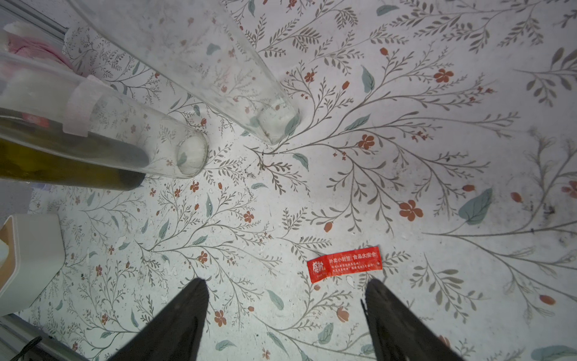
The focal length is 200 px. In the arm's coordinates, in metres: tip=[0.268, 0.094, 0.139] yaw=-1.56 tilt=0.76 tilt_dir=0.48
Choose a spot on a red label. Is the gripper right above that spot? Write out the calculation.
Red label: at (344, 263)
Spot straight below the gripper: (336, 252)
Error right in the image ≈ 0.008 m
Error up in the image ≈ -0.010 m
Image right, in the arm's axes = (cos(yaw), sin(yaw)) = (cos(-1.56), sin(-1.56)) = (0.011, -1.000)
Image up, in the arm's axes = (-sin(yaw), cos(yaw)) = (1.000, 0.011)
Move = error right × image right + error up × image up = 0.008 × (0.011, -1.000) + (-0.010) × (1.000, 0.011) = (-0.010, -0.008) m
Target = tip + move = (0.268, 0.094) + (-0.010, -0.008) = (0.258, 0.086) m
Distance to move = √((-0.010)² + (-0.008)²) = 0.013 m
Lined up (within 0.02 m)? 0.013 < 0.02, so yes
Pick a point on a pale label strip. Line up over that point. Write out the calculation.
Pale label strip: at (76, 106)
Spot straight below the gripper: (336, 252)
Error right in the image ≈ -0.191 m
Error up in the image ≈ 0.119 m
Image right, in the arm's axes = (cos(yaw), sin(yaw)) = (cos(-1.56), sin(-1.56)) = (0.011, -1.000)
Image up, in the arm's axes = (-sin(yaw), cos(yaw)) = (1.000, 0.011)
Move = error right × image right + error up × image up = -0.191 × (0.011, -1.000) + 0.119 × (1.000, 0.011) = (0.117, 0.192) m
Target = tip + move = (0.268, 0.094) + (0.117, 0.192) = (0.385, 0.286) m
Distance to move = √(0.117² + 0.192²) = 0.225 m
Lined up before the move (within 0.02 m)? 0.225 ≥ 0.02, so no
